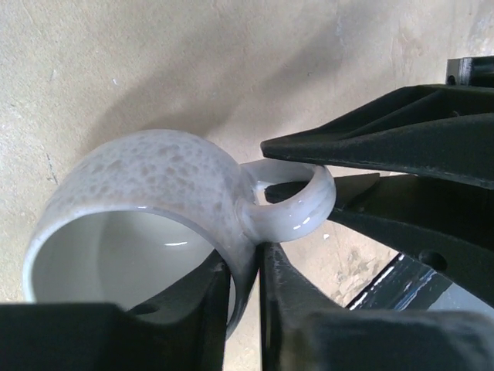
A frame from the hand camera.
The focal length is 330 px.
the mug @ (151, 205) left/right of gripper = Left.
